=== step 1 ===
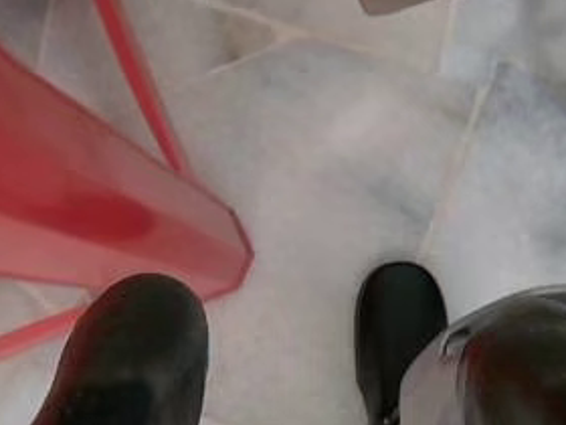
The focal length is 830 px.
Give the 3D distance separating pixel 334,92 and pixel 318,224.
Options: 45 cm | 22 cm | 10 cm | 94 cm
10 cm
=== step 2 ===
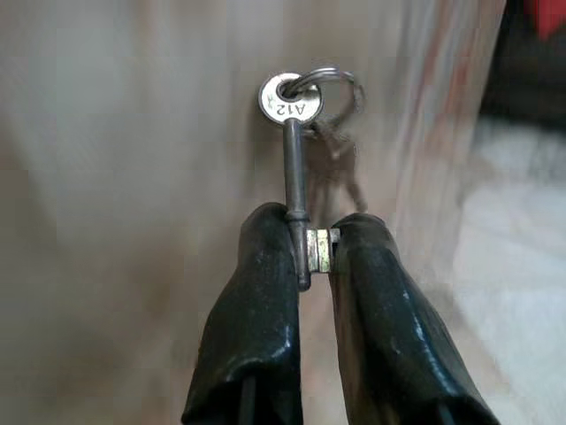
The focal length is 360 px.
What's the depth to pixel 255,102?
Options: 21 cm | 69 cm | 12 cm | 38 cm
12 cm
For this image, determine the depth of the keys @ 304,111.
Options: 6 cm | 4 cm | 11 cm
11 cm
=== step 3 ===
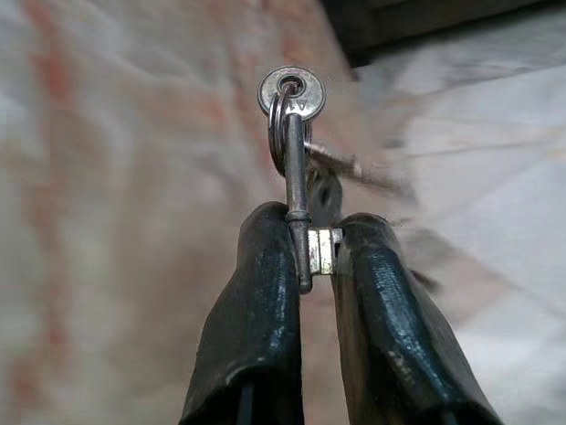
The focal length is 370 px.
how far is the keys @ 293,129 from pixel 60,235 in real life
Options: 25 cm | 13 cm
13 cm
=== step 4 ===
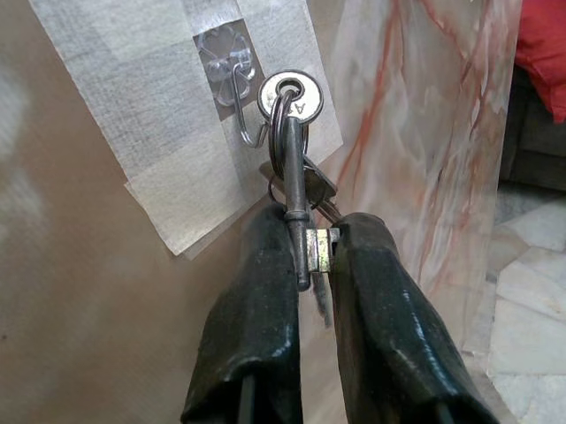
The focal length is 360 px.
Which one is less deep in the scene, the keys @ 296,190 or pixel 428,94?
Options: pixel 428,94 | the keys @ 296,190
the keys @ 296,190
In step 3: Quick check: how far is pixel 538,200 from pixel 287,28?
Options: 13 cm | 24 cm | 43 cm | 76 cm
76 cm
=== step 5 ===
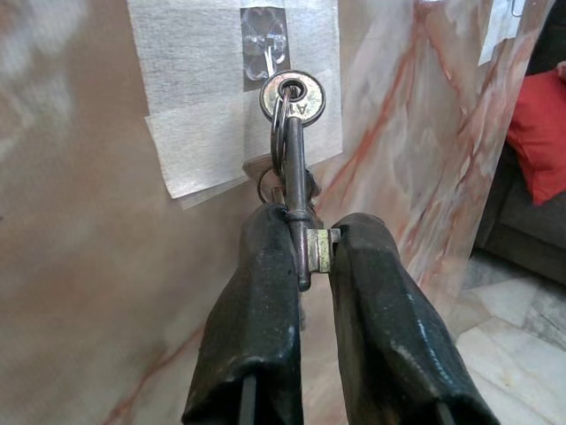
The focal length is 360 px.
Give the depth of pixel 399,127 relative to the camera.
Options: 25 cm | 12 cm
25 cm
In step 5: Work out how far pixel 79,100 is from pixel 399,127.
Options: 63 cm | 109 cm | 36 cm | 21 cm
21 cm
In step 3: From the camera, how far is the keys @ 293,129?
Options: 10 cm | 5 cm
10 cm
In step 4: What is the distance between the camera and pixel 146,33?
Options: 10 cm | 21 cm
10 cm
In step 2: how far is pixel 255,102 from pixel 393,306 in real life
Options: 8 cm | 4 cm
8 cm
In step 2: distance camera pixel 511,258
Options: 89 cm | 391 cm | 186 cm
89 cm
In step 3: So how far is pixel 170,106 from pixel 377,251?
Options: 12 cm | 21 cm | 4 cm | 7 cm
21 cm
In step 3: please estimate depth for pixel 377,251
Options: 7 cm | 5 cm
7 cm
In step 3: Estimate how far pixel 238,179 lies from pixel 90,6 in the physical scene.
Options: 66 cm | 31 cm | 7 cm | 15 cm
15 cm
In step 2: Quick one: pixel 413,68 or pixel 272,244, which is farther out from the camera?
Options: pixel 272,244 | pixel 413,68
pixel 413,68
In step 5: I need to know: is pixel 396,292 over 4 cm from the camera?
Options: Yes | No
Yes
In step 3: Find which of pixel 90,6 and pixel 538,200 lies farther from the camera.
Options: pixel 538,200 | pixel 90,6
pixel 538,200
